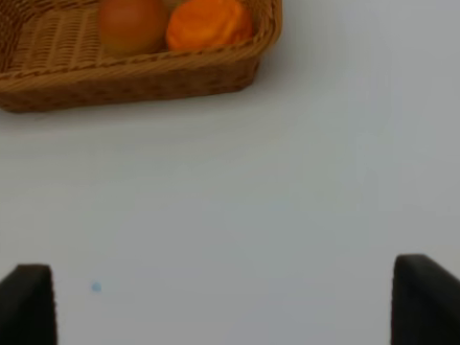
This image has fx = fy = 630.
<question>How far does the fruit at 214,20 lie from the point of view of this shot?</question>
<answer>515 millimetres.</answer>
